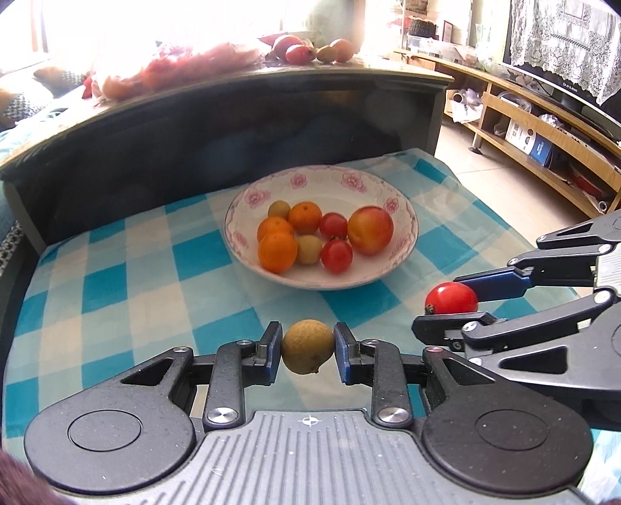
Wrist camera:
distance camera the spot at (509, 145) around 37.2 inches
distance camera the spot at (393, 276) around 9.9 inches
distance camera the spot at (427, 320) around 5.6 inches
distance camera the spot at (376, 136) around 14.8 inches
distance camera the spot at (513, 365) around 3.2 inches
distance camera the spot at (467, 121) around 42.3 inches
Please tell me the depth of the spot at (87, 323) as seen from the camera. around 8.0 inches
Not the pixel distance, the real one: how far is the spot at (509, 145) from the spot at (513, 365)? around 50.4 inches
